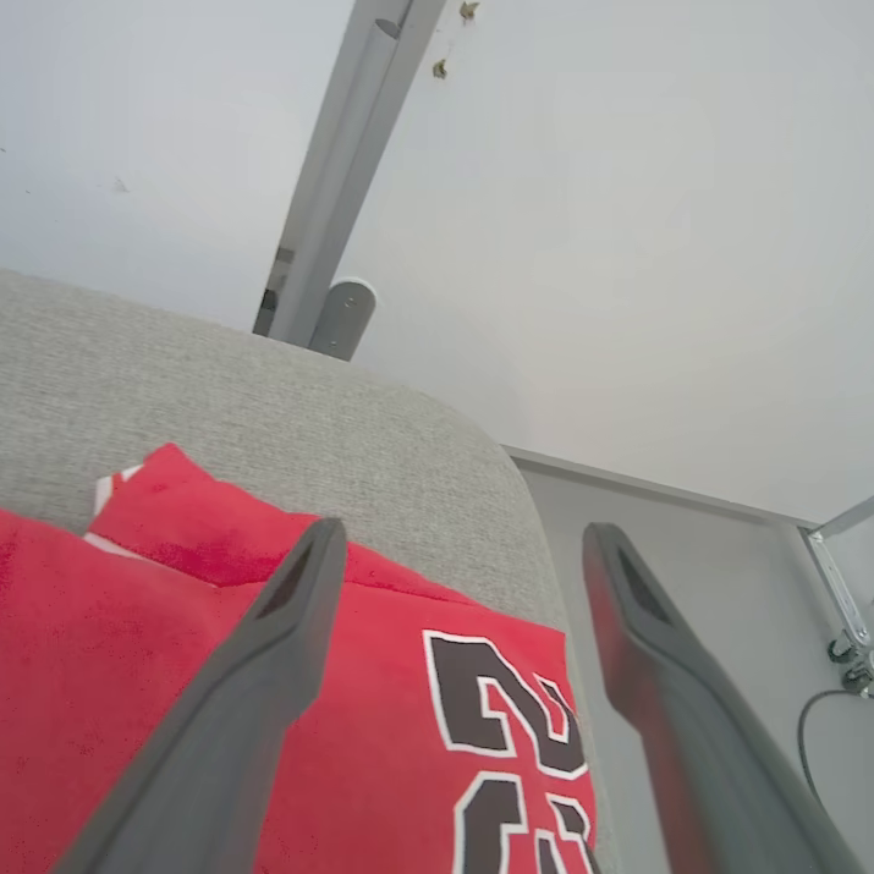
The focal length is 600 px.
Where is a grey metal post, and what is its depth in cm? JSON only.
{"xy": [340, 177], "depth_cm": 44.6}
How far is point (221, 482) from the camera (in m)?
0.22
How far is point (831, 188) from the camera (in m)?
0.52
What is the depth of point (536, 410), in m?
0.70
